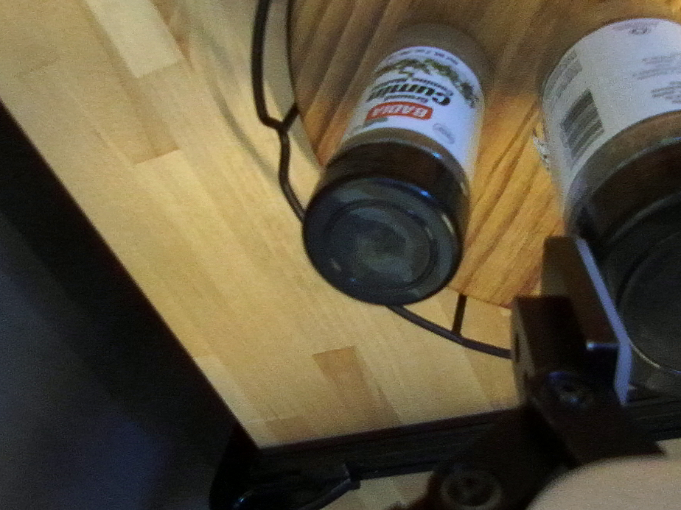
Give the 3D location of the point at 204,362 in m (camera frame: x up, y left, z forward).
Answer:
(-0.063, 0.078, 0.463)

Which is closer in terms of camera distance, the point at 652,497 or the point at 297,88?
the point at 652,497

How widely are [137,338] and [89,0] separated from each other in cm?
34.3

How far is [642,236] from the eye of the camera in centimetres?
14.5

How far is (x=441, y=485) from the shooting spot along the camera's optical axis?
10.2 centimetres

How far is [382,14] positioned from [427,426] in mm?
254

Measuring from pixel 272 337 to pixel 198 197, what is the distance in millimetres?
94

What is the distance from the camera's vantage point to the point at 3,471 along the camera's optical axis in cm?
51.2

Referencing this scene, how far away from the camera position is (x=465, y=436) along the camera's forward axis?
43.3 cm

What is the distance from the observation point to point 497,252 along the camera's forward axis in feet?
1.093

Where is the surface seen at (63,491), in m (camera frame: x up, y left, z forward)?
(-0.159, 0.185, 0.544)

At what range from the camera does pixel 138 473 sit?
1.962ft

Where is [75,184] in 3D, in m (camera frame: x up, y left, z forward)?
(0.036, 0.132, 0.401)

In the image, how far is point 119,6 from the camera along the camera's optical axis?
33.4cm

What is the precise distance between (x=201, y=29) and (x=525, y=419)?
0.864 feet

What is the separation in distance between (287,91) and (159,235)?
0.116 metres

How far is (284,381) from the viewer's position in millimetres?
456

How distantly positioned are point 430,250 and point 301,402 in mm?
278

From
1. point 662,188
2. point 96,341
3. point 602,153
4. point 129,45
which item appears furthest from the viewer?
point 96,341

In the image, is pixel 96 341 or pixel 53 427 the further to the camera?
pixel 96 341

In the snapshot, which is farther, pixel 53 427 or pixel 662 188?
pixel 53 427

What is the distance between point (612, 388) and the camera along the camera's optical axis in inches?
4.46

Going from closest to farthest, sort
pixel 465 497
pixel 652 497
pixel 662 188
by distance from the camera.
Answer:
pixel 652 497, pixel 465 497, pixel 662 188
